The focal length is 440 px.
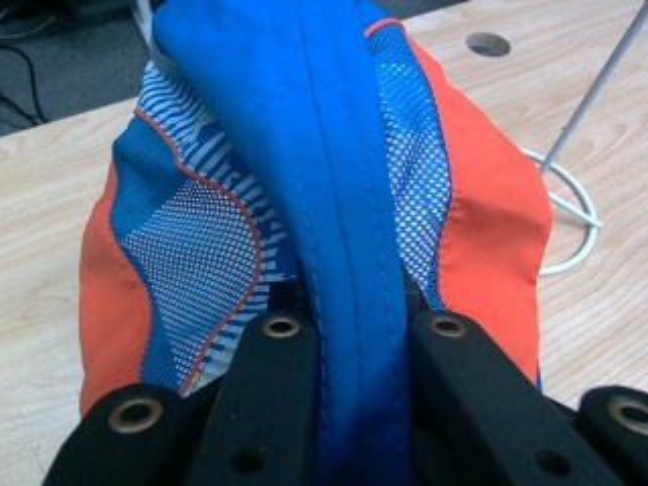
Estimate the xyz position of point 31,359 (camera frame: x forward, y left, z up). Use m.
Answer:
(0.272, 0.190, -0.076)

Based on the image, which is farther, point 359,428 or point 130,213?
point 130,213

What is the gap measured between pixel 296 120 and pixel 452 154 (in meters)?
0.053

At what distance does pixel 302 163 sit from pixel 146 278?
6.5 centimetres

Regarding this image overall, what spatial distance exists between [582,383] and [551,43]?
1.320 feet

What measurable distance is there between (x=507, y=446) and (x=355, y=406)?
30 millimetres

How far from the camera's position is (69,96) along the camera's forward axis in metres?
1.324

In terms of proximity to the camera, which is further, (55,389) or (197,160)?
(55,389)

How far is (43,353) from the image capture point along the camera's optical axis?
0.275 m

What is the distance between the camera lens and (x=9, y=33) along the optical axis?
1485 mm

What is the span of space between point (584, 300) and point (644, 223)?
0.105m

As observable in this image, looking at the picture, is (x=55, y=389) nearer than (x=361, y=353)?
No

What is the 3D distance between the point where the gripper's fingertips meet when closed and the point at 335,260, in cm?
3.3

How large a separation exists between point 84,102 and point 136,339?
4.770 ft

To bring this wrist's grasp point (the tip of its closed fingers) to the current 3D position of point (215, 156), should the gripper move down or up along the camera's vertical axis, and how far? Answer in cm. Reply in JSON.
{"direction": "up", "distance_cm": 3.0}

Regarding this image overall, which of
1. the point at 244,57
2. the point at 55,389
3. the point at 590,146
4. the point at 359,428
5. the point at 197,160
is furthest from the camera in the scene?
the point at 590,146

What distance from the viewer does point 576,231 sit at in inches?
14.28

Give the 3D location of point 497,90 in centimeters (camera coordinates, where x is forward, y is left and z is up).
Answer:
(46.2, -17.7, 15.7)

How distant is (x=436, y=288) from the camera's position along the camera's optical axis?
0.110 meters

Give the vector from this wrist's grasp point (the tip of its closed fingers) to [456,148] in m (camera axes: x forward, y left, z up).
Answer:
(0.011, -0.034, 0.034)

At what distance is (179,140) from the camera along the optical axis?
0.124 meters

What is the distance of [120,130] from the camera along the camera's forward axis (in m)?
0.393

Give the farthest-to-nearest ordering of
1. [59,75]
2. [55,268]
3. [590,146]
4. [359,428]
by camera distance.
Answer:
[59,75] > [590,146] > [55,268] > [359,428]

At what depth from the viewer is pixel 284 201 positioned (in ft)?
0.276

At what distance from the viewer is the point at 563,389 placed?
28.8cm

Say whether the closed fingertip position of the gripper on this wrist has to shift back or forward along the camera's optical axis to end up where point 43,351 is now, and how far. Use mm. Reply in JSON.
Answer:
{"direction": "forward", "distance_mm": 162}

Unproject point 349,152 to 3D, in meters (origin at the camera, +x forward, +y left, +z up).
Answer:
(0.086, -0.005, 0.017)
